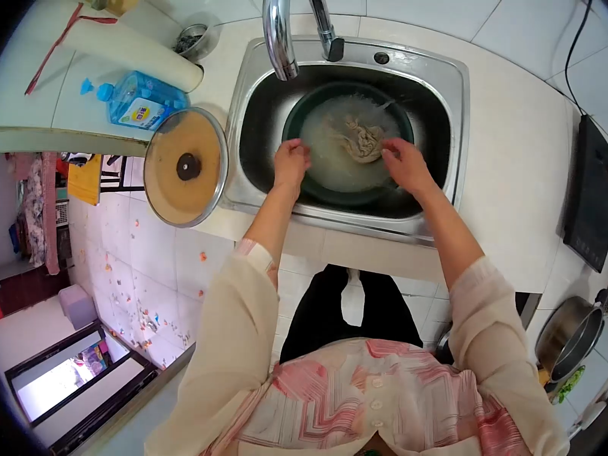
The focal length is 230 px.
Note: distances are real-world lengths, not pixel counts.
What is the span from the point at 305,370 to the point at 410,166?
33.0 centimetres

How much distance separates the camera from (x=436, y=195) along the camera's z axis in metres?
0.312

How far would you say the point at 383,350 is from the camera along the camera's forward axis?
264 millimetres

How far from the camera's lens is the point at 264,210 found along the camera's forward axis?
0.359m

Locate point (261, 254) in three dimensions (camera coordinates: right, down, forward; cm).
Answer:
(-5.8, 3.7, 31.6)

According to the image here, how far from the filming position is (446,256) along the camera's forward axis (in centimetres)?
29.3

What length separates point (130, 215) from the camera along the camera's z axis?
1.642 m

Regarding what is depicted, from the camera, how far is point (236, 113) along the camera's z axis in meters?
0.442

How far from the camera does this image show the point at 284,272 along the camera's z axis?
3.762 feet

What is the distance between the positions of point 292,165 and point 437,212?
24.8 centimetres

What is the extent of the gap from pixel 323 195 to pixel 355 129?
0.590ft

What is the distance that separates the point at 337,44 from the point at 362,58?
0.393 ft

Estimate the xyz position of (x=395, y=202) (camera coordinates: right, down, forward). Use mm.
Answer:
(218, -60, 528)

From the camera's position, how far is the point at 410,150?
1.173 ft

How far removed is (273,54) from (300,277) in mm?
1087

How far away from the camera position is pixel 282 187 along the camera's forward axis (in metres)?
0.372

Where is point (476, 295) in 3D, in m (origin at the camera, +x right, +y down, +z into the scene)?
(0.225, 0.092, 0.236)
